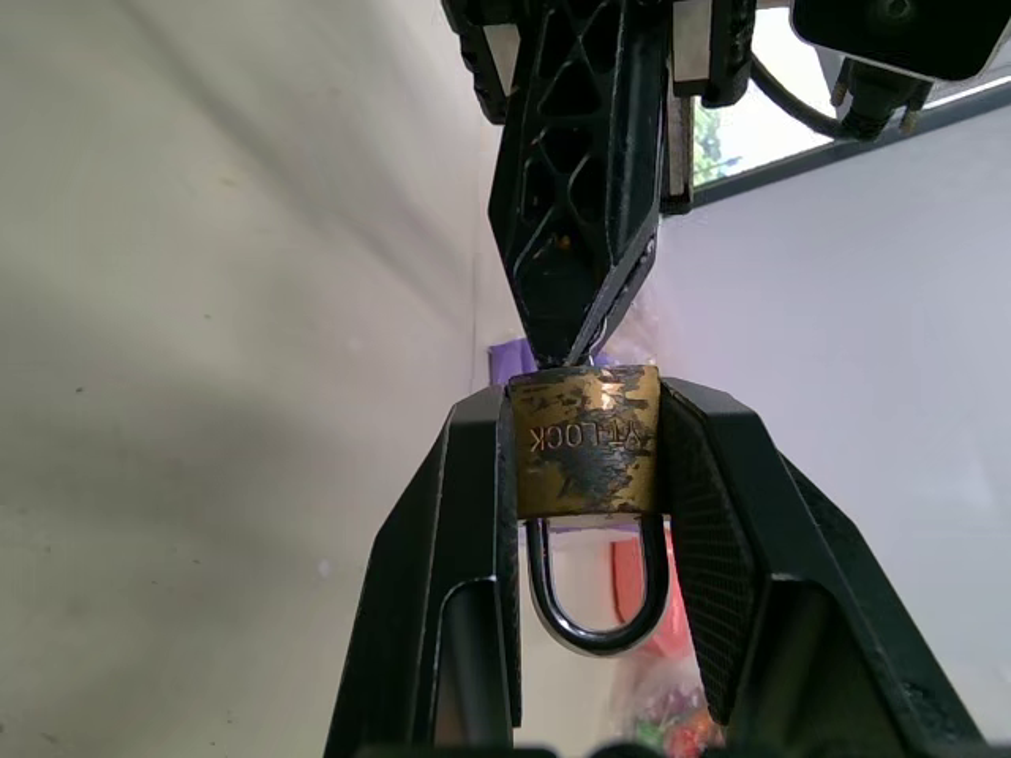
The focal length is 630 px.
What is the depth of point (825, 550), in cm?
6.1
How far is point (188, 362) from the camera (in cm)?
18.7
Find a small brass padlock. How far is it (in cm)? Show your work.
Pixel: (585, 419)
Opposite edges: (583, 366), (597, 655)
Apparent size = sqrt((597 - 583)**2 + (655 - 366)**2) = 289 px
Real size ~ 4.4 cm
Depth = focal length * real size / apparent size = 630 * 4.4 / 289 = 9.6 cm
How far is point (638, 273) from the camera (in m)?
0.124
